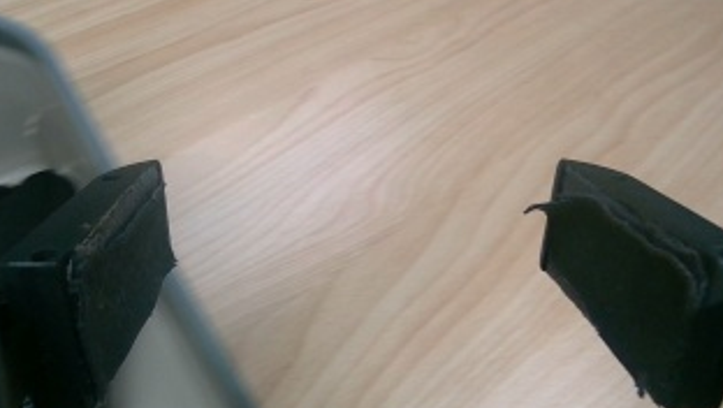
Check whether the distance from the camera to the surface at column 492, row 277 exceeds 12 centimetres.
Yes
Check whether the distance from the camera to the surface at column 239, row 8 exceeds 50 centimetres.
No
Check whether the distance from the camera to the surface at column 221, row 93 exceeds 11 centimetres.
Yes
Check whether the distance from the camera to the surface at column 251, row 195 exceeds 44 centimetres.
No
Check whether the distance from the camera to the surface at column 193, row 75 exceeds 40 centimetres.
No
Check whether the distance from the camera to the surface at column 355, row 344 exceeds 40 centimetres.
No
